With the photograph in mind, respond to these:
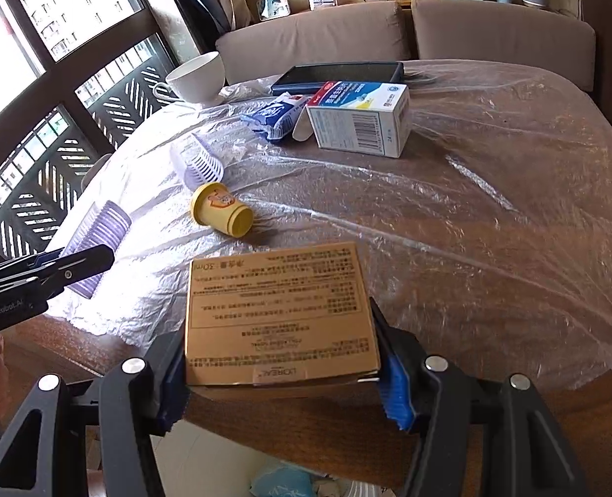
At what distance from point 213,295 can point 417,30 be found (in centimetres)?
142.1

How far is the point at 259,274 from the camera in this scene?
102 mm

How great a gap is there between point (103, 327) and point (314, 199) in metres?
0.203

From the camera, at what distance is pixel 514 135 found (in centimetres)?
21.1

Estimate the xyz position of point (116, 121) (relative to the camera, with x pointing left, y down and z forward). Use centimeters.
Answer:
(90.0, -60.8, 117.3)

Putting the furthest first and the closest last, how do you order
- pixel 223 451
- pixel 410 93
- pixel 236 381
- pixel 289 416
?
pixel 223 451 > pixel 410 93 > pixel 289 416 > pixel 236 381

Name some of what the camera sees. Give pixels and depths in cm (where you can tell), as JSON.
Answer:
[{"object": "tan cardboard box", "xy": [278, 311], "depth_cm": 9.5}, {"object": "round wooden table", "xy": [606, 427]}]

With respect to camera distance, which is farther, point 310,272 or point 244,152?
point 244,152

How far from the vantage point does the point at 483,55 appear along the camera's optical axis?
972mm

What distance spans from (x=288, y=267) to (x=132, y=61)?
5.484 feet

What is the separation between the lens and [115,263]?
0.251 m

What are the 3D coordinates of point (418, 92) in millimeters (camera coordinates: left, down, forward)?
(-122, -164, 281)

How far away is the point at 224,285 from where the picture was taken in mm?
100

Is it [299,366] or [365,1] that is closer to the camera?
[299,366]

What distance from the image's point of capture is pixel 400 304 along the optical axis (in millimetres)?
163

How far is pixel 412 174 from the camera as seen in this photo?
216 millimetres

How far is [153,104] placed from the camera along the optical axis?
4.467 feet

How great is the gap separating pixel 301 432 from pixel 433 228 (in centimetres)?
14.2
